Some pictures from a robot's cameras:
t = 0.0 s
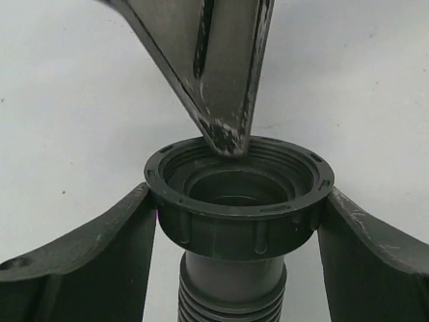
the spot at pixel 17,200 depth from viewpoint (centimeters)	46.4
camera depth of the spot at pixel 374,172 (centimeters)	25.5
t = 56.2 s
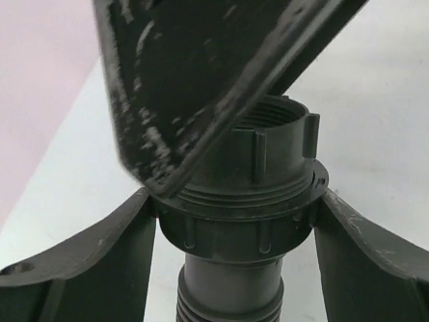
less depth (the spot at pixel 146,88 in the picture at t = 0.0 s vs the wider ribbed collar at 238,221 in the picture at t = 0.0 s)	wider ribbed collar at 238,221 in the picture at t = 0.0 s
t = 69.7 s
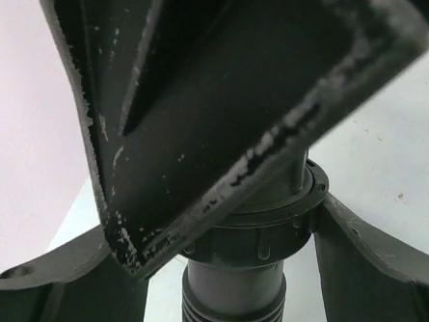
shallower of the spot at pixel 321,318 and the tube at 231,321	tube at 231,321
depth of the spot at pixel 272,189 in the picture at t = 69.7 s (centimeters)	12.8
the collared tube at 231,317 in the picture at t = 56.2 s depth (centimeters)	14.1
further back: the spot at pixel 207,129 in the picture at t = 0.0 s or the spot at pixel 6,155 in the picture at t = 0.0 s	spot at pixel 6,155 in the picture at t = 0.0 s
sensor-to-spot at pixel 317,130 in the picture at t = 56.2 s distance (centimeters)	14.1
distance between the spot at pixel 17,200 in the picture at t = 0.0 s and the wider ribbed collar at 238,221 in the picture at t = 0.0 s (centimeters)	42.6
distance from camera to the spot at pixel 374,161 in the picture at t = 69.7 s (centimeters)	32.7
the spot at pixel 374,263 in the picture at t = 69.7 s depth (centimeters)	7.7
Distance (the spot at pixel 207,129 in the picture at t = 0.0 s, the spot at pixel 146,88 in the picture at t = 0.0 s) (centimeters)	25.7
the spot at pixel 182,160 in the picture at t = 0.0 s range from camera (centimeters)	16.2
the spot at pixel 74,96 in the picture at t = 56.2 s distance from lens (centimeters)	61.0
